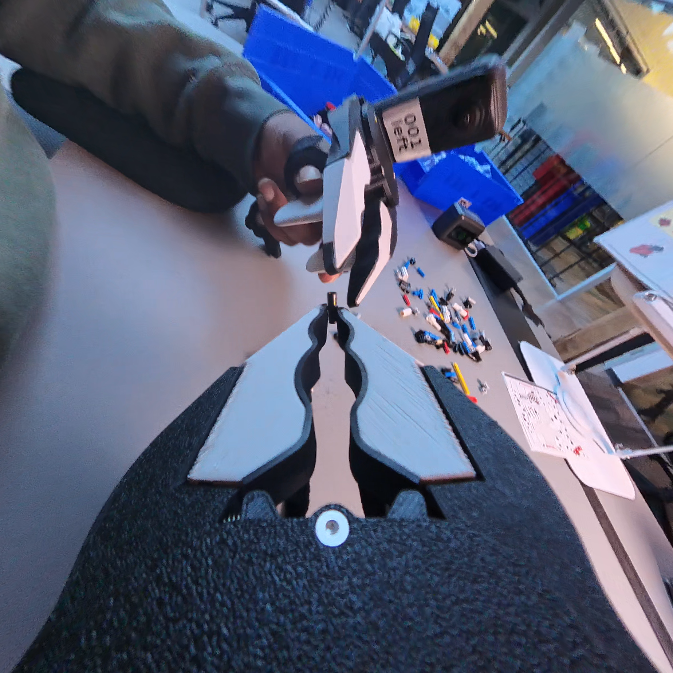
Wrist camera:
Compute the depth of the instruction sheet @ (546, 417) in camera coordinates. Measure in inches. Maybe 15.7 inches.
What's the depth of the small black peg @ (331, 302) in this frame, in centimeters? It's roughly 14.1 centimeters from the lens.
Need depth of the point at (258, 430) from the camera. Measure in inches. It's roughly 2.9 inches from the lens.
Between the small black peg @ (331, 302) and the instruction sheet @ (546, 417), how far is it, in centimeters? roughly 40.7 centimeters
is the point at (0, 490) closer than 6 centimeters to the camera nope
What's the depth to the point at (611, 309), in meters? I'd estimate 4.081 meters.
